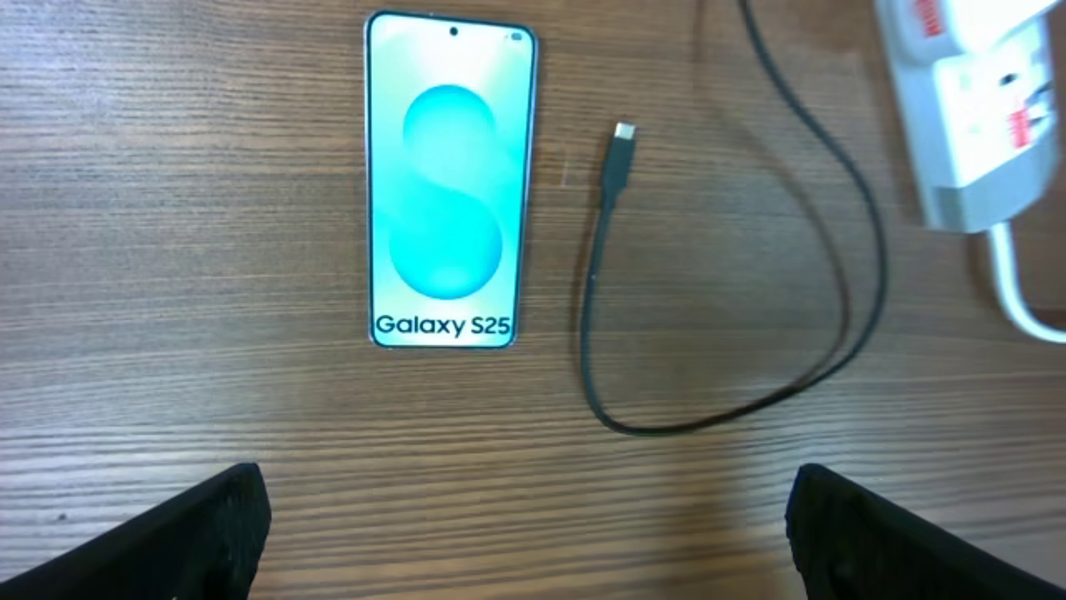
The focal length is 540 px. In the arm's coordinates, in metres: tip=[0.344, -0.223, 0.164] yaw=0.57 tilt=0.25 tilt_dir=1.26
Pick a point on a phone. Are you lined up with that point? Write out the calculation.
Phone: pixel (450, 65)
Spot straight below the gripper: (462, 270)
Gap right in the image ≈ -0.003 m
Gap up in the image ≈ 0.088 m
Image right, in the arm's axes = (cos(yaw), sin(yaw)) = (cos(0.57), sin(0.57)) = (0.842, 0.540)
Image up, in the arm's axes = (-sin(yaw), cos(yaw)) = (-0.540, 0.842)
Move = gap right × image right + gap up × image up = -0.003 × (0.842, 0.540) + 0.088 × (-0.540, 0.842) = (-0.050, 0.072) m
Goal = tip + move = (0.344, -0.223) + (-0.050, 0.072) = (0.294, -0.151) m
Distance to move = √((-0.050)² + 0.072²) = 0.088 m
Lined up (within 0.02 m)? 0.088 ≥ 0.02, so no
